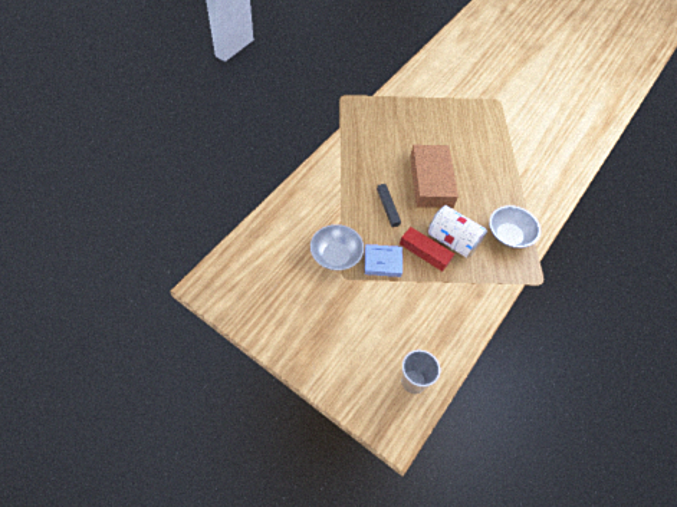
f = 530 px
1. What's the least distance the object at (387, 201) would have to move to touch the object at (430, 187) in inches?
2 inches
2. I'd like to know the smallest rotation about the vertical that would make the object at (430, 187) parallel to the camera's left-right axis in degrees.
89 degrees
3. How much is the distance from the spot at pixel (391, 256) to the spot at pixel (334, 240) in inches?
5 inches
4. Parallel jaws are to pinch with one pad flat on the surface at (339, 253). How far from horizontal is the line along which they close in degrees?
89 degrees
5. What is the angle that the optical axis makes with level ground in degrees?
58 degrees
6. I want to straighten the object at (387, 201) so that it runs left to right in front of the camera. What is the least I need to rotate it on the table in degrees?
75 degrees
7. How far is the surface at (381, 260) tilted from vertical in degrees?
83 degrees
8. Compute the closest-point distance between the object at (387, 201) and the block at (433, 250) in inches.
1 inch
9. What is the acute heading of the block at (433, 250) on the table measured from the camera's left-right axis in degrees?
37 degrees
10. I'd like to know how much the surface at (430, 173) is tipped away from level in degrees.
0 degrees
